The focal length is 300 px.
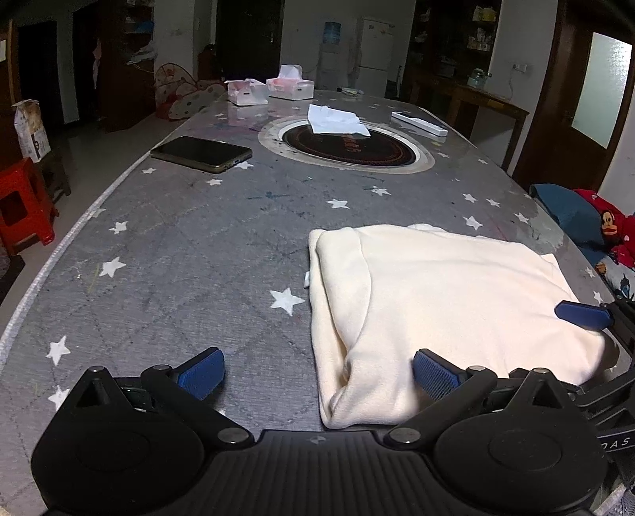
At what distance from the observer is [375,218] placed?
0.29 meters

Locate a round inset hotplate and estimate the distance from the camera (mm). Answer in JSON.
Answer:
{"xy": [349, 145], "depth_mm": 467}

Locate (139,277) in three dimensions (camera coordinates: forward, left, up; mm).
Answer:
(203, 143, 1)

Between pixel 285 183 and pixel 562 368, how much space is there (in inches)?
13.06

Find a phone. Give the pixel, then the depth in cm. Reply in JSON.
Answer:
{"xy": [201, 153], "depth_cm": 36.6}

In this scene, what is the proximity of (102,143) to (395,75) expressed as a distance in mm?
4161

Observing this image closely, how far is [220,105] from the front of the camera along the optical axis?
0.64 metres

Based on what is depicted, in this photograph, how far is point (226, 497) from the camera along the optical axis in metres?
0.04

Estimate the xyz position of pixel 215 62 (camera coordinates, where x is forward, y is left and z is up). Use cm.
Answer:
(321.9, 150.9, 313.9)

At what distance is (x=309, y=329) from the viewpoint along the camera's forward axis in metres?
0.19

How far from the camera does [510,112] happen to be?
1704 mm

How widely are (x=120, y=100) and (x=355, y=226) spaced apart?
3.82 m

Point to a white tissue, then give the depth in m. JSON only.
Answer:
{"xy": [335, 119], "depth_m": 0.553}

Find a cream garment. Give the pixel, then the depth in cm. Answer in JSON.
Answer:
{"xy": [445, 302], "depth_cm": 18.3}

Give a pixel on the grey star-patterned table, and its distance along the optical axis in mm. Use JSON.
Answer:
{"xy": [179, 246], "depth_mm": 234}

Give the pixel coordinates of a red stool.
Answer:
(24, 203)

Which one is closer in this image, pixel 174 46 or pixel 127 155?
pixel 127 155

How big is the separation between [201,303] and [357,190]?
8.81 inches

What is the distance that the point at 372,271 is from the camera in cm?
19.5

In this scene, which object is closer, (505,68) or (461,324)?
(461,324)

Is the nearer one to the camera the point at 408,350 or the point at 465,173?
the point at 408,350

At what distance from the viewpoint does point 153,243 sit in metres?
0.23

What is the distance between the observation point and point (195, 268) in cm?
21.7
